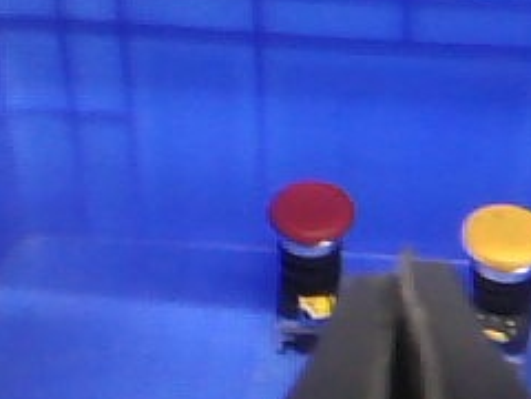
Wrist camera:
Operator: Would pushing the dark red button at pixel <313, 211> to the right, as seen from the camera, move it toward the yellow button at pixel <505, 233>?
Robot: Yes
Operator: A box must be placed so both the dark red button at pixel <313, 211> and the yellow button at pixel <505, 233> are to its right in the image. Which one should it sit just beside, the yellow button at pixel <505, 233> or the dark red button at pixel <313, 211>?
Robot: The dark red button
